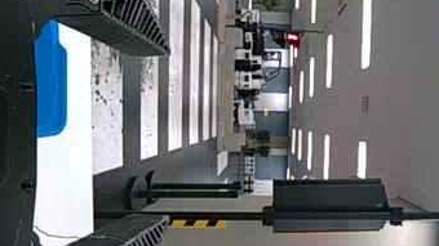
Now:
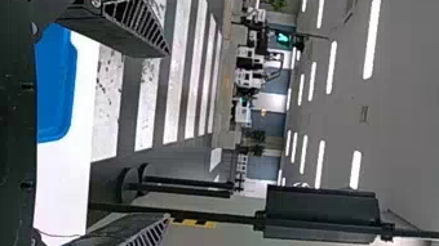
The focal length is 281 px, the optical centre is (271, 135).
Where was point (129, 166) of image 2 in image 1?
[137, 175]
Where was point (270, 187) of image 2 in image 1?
[275, 182]
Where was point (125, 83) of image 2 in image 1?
[126, 92]
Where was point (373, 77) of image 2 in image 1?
[371, 66]
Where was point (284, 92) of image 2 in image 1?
[285, 90]
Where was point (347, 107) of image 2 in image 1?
[349, 99]
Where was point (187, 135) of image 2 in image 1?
[192, 141]
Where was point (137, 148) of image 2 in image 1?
[143, 157]
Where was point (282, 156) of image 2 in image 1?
[288, 154]
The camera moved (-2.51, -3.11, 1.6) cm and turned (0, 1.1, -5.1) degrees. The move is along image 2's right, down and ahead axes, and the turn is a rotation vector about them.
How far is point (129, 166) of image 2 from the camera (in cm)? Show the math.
In image 1: (137, 175)
Lens distortion: small
With the camera's turn undone = (137, 175) rotated by (0, -1.1, 5.1) degrees = (127, 163)
Disparity in y = 163 - 166 = -3 px, too small to triangulate
Depth by eye ≈ 232.6 cm
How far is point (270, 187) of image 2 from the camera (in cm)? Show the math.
In image 1: (275, 182)
Lens distortion: small
With the camera's turn undone = (275, 182) rotated by (0, -1.1, 5.1) degrees = (265, 182)
Disparity in x = 265 - 270 = -5 px, too small to triangulate
Depth by eye ≈ 173.3 cm
